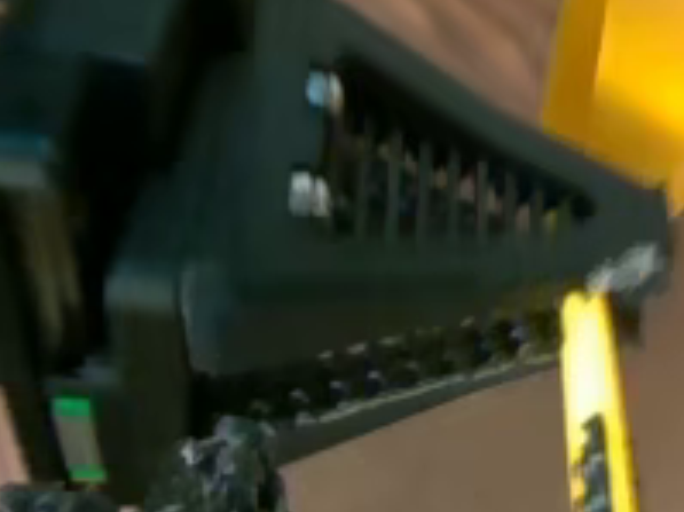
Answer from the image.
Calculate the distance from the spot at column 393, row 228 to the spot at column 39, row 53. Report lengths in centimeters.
~5.4 centimeters
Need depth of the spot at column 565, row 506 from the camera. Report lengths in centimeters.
31.8 centimeters.
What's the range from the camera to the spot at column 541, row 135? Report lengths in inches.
Maybe 7.1 inches.
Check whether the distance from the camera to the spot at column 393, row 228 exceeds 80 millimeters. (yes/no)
yes
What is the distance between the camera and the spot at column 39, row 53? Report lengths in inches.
Roughly 5.6 inches from the viewpoint.
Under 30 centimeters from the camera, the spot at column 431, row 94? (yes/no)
yes
